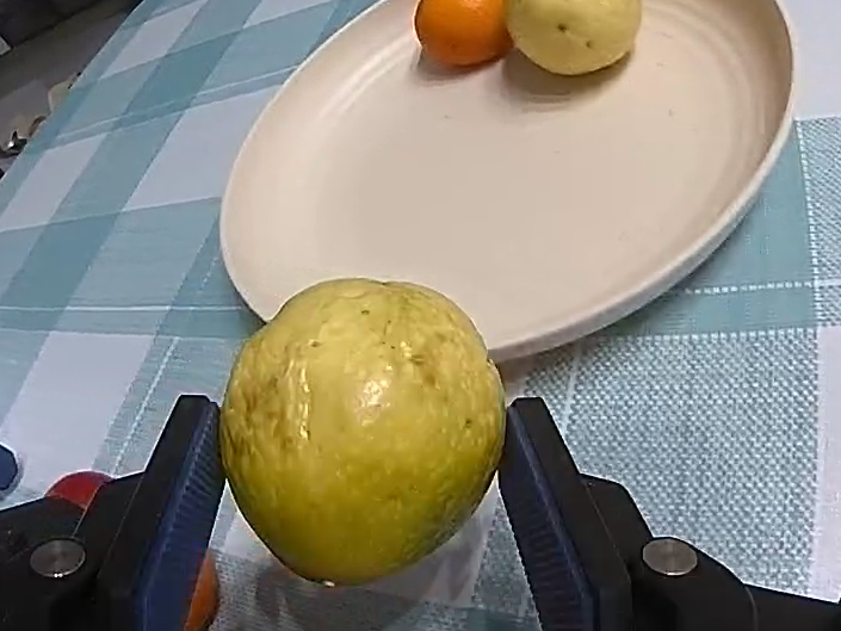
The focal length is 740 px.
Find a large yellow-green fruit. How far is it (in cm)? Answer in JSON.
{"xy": [362, 413], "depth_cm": 10.2}
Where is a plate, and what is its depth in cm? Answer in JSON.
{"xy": [520, 192], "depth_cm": 22.3}
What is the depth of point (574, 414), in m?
0.17
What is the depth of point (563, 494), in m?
0.09
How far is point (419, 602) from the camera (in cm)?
15.6
